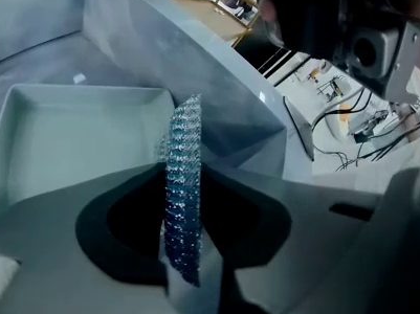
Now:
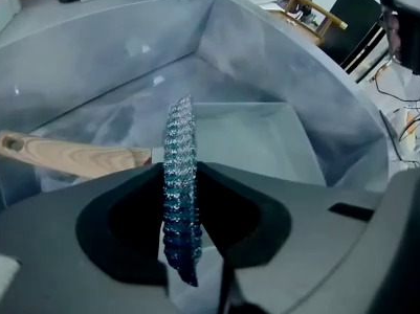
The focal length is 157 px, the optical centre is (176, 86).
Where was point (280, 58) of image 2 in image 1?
[145, 32]
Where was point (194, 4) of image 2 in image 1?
out of view
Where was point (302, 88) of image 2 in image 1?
[172, 67]
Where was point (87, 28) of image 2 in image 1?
out of view
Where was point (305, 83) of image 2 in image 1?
[174, 61]
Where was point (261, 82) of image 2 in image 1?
[135, 62]
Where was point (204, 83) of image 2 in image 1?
[77, 64]
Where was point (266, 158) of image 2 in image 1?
[129, 150]
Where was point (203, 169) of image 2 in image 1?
on the gripper
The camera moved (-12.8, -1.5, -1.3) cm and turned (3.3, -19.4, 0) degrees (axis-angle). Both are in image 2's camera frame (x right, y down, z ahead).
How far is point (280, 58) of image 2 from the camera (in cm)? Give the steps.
Same point in image 1: (145, 32)
Lens distortion: too large to triangulate
Depth by eye ≈ 21.2 cm
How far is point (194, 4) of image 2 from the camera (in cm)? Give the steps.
Same point in image 1: out of view, so can't triangulate
Depth by eye ≈ 22.7 cm
